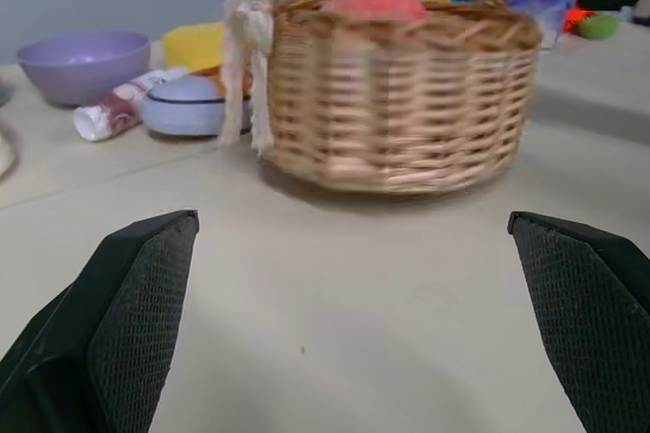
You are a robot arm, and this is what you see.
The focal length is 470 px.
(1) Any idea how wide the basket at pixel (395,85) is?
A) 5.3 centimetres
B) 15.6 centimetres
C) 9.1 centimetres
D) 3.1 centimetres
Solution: C
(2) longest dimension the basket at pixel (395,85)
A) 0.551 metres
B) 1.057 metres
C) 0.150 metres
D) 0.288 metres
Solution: C
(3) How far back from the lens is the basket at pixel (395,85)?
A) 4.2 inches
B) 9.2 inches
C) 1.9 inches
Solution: B
